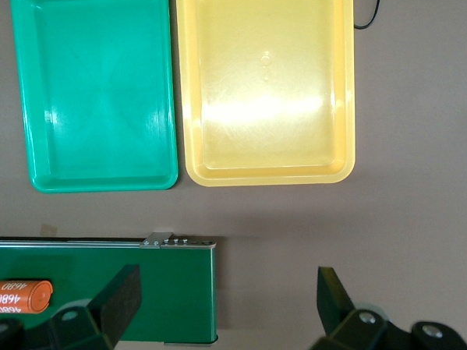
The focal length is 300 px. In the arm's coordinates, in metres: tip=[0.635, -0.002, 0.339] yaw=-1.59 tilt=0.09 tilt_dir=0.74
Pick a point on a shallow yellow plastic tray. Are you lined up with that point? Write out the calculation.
Shallow yellow plastic tray: pixel (266, 41)
Where the gripper would land: (255, 189)
Gap right in the image ≈ 0.021 m
Gap up in the image ≈ 0.236 m
Image right, in the arm's axes = (cos(yaw), sin(yaw)) = (cos(-1.59), sin(-1.59)) = (-0.019, -1.000)
Image up, in the arm's axes = (-sin(yaw), cos(yaw)) = (1.000, -0.019)
Move = gap right * image right + gap up * image up = 0.021 * (-0.019, -1.000) + 0.236 * (1.000, -0.019) = (0.236, -0.025) m
New position = tip + move = (0.635, -0.002) + (0.236, -0.025) = (0.871, -0.027) m
Distance to move = sqrt(0.236^2 + (-0.025)^2) = 0.237 m
Lined up (within 0.02 m)? 0.237 >= 0.02, so no
